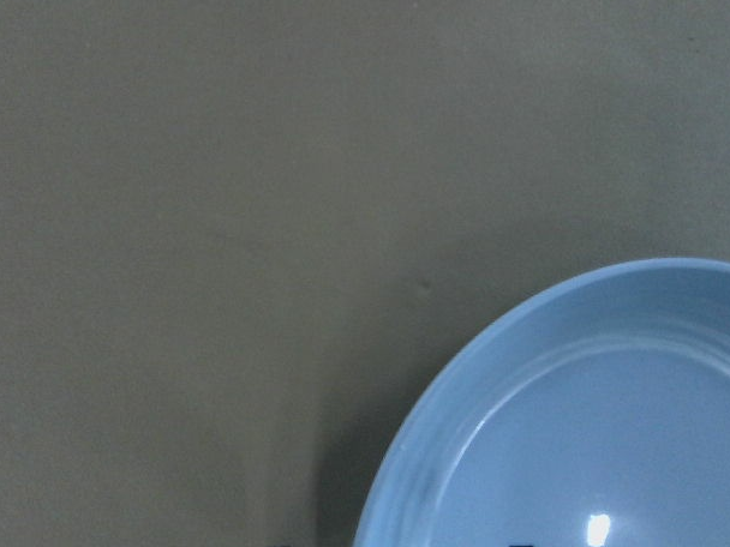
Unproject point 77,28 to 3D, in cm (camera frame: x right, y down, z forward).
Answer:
(-8.2, -7.0, 15.9)

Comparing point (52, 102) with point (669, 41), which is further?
point (669, 41)

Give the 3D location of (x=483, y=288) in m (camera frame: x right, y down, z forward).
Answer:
(0.038, 0.005, 0.180)

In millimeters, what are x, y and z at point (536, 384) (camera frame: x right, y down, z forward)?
(54, 35, 178)

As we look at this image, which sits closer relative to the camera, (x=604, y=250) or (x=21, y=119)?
(x=21, y=119)

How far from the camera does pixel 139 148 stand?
16.1cm

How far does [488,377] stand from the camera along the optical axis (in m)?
0.173

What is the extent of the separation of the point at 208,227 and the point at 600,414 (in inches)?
5.36

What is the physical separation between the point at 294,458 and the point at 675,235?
0.148 m

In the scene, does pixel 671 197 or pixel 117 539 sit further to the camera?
pixel 671 197

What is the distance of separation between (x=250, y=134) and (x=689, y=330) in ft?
0.505

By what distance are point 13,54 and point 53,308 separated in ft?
0.238

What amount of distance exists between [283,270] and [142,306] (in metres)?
0.041

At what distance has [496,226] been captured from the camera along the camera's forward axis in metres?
0.182

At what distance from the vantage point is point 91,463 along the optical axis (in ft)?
0.509

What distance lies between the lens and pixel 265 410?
165mm

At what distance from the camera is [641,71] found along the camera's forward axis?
0.194 meters

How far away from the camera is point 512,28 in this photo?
185mm

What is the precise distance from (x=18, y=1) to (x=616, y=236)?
0.197 metres

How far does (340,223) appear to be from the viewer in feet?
0.562

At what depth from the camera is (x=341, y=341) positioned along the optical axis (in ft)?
0.558
